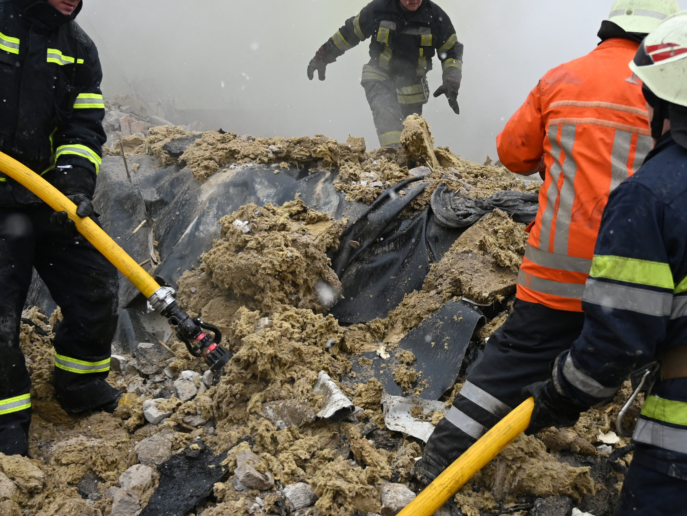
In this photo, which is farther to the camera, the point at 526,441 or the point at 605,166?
the point at 526,441

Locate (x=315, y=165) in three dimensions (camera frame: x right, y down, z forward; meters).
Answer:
(-0.17, -0.62, 4.76)

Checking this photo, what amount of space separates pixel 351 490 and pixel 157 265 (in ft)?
7.92

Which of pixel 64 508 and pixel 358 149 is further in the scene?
pixel 358 149

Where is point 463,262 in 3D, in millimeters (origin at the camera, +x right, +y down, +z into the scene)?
(649, 24, 3701)

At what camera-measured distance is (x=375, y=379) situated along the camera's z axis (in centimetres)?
337

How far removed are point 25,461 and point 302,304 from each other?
147 cm

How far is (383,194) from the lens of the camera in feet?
13.8

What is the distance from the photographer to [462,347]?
11.0 feet

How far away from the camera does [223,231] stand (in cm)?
424

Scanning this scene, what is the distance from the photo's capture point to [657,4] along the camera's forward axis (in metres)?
2.49

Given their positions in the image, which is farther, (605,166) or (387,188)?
(387,188)

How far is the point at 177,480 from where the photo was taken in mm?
2960

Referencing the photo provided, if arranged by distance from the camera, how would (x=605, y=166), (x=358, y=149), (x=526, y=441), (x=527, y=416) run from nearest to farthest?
(x=527, y=416) → (x=605, y=166) → (x=526, y=441) → (x=358, y=149)

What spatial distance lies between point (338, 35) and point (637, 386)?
5083mm

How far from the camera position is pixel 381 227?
409 cm

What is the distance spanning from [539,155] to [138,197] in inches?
121

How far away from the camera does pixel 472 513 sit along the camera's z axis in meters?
2.65

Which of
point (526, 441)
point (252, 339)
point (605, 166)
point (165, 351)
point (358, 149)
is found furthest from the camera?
point (358, 149)

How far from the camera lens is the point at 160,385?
379 centimetres

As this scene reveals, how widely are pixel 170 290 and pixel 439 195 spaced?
1.65m

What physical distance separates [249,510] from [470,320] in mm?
1390

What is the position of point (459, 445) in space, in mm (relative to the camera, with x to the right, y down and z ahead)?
(459, 735, 2711)
